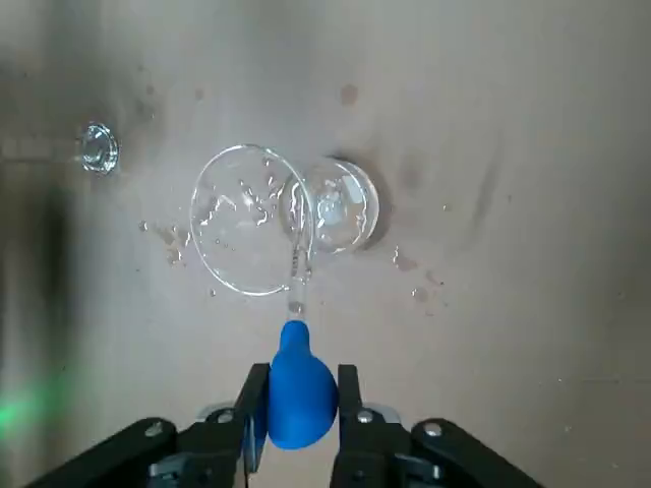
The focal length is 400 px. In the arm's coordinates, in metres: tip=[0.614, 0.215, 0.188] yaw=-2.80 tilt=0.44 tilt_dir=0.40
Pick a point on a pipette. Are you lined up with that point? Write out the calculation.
Pipette: pixel (301, 392)
Going straight down, the gripper lands at: (414, 282)
Error right in the image ~ 0.009 m (measured in the arm's xy plane; from this camera angle, the point appears left of the landing spot)
Error up in the image ~ 0.008 m (measured in the arm's xy plane; from this camera angle, the point appears below the landing spot)
Image right, in the arm's axes = (cos(yaw), sin(yaw)) = (cos(-2.80), sin(-2.80)) = (-0.942, -0.335)
Image up, in the arm's axes = (-sin(yaw), cos(yaw)) = (0.335, -0.942)
Move = error right * image right + error up * image up = 0.009 * (-0.942, -0.335) + 0.008 * (0.335, -0.942) = (-0.006, -0.011) m
New position = tip + move = (0.614, 0.215) + (-0.006, -0.011) = (0.608, 0.204) m
Distance to move = sqrt((-0.006)**2 + (-0.011)**2) = 0.013 m
Lined up (within 0.02 m)? 0.013 < 0.02, so yes
